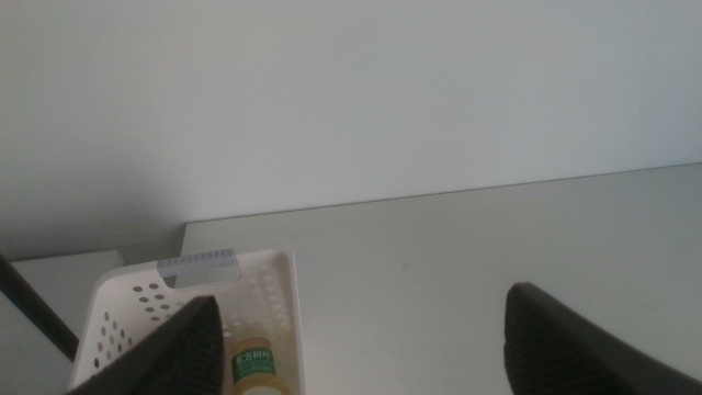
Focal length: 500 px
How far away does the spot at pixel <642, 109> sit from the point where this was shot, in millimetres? Estimated at 621 millimetres.
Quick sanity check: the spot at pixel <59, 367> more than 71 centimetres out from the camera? no
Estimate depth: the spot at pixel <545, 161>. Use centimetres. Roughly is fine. The spot at pixel <545, 161> sits about 67 centimetres away.
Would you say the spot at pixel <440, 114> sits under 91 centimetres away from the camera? yes
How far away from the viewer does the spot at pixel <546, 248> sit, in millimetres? 618 millimetres.
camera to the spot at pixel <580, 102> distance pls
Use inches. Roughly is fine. Around 24 inches.
